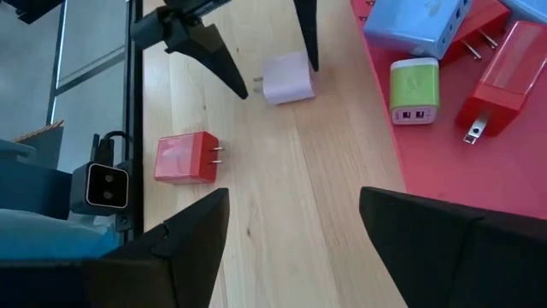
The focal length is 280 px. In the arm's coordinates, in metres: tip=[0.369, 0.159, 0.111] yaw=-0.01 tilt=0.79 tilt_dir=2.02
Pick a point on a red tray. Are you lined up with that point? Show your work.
Red tray: at (485, 174)
Where the gripper would land if lowered vertically: (351, 225)
Error right in the picture ~ 0.093 m
Error up in the picture ~ 0.030 m
Picture right, in the arm's axes = (cos(yaw), sin(yaw)) = (cos(-0.01), sin(-0.01)) = (1.000, -0.010)
Picture up, in the arm's axes = (-sin(yaw), cos(yaw)) = (0.010, 1.000)
Move = error right * picture right + error up * picture up = 0.093 * (1.000, -0.010) + 0.030 * (0.010, 1.000) = (0.093, 0.029) m
New position = tip + move = (0.369, 0.159) + (0.093, 0.029) = (0.462, 0.188) m
Length of the move = sqrt(0.093**2 + 0.029**2) = 0.097 m
Lined up (within 0.02 m)? 0.097 >= 0.02, so no
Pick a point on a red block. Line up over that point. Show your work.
Red block: at (186, 156)
Where the gripper would land if lowered vertically: (351, 225)
Error right in the picture ~ -0.143 m
Error up in the picture ~ 0.065 m
Picture right, in the arm's axes = (cos(yaw), sin(yaw)) = (cos(-0.01), sin(-0.01)) = (1.000, -0.010)
Picture up, in the arm's axes = (-sin(yaw), cos(yaw)) = (0.010, 1.000)
Move = error right * picture right + error up * picture up = -0.143 * (1.000, -0.010) + 0.065 * (0.010, 1.000) = (-0.142, 0.066) m
New position = tip + move = (0.369, 0.159) + (-0.142, 0.066) = (0.227, 0.225) m
Length of the move = sqrt((-0.142)**2 + 0.066**2) = 0.157 m
Lined up already (within 0.02 m)? 0.157 >= 0.02, so no
